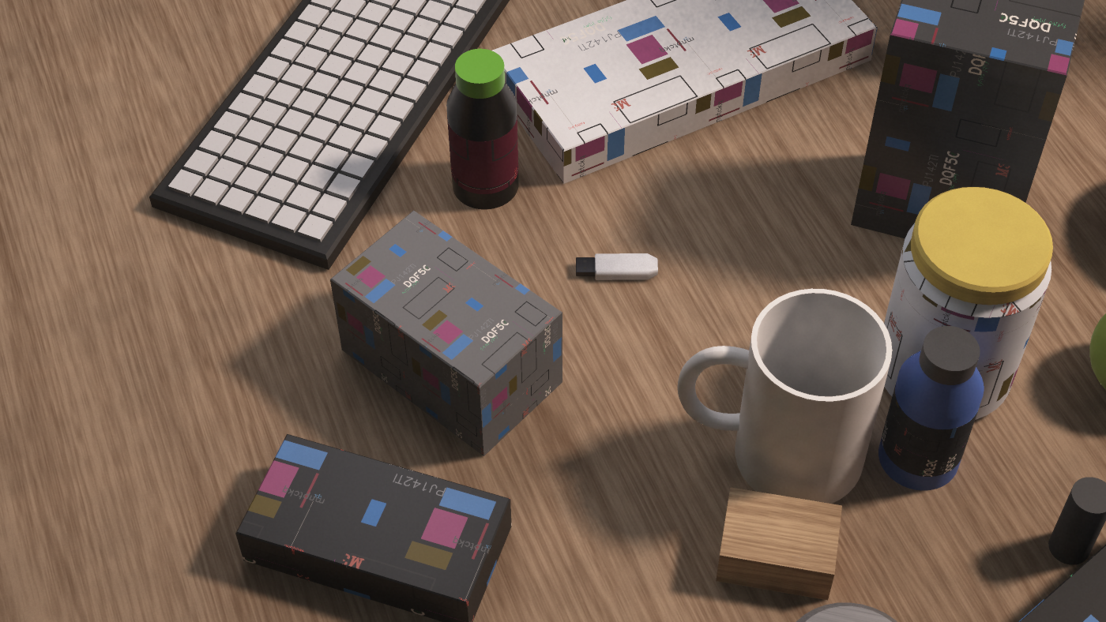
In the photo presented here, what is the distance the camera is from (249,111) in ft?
3.784

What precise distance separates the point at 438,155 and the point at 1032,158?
38.3 centimetres

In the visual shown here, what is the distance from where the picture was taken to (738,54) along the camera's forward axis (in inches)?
45.77

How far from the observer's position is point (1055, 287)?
1.082 m

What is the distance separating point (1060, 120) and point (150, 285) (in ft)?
2.008

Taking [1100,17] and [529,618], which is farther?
[1100,17]

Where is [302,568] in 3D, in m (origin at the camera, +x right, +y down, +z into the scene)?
(-0.137, 0.141, 0.947)

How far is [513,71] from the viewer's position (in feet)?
3.784

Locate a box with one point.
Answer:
[376,530]

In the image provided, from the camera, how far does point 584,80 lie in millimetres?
1148

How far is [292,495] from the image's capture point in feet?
3.131

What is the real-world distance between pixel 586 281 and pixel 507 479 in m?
0.153

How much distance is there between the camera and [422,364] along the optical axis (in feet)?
3.228

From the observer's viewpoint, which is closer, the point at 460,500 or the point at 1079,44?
the point at 460,500

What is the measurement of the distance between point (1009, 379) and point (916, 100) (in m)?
0.171

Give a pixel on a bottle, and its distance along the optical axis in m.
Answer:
(483, 132), 1.065 m

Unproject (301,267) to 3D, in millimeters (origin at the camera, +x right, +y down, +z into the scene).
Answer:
(-159, -28, 1094)

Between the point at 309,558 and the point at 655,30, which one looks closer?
the point at 309,558

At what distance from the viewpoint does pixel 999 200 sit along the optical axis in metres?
0.957
